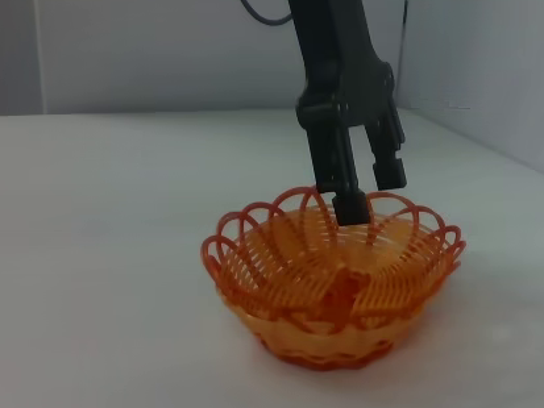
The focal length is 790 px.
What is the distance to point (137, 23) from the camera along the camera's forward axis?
2.791 ft

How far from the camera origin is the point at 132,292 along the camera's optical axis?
0.455m

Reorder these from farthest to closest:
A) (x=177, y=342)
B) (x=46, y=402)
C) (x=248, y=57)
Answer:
(x=248, y=57), (x=177, y=342), (x=46, y=402)

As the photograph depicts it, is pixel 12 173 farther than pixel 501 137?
No

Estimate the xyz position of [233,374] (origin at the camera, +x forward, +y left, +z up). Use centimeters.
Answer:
(37.8, 1.8, -8.1)

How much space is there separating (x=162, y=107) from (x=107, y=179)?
254 millimetres

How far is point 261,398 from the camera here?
36.0 centimetres

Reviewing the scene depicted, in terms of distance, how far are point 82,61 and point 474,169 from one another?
1.362 ft

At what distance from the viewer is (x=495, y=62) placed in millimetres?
777

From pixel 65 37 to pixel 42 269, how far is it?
1.371ft

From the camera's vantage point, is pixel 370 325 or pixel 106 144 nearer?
pixel 370 325

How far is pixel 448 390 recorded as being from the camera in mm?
370

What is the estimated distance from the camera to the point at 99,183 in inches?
24.92

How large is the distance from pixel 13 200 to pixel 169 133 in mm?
227

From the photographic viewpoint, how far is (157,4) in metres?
0.850

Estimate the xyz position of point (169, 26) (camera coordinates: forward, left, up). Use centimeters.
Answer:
(86.1, 10.7, 18.6)

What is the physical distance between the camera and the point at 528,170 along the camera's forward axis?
730mm

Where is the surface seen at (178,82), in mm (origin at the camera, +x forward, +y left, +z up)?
(881, 100, 131)

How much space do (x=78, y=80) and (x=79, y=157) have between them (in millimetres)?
183

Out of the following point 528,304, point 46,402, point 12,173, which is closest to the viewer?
point 46,402

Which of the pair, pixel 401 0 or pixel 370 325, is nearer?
pixel 370 325

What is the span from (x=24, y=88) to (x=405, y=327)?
0.593m

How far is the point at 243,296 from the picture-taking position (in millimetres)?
395
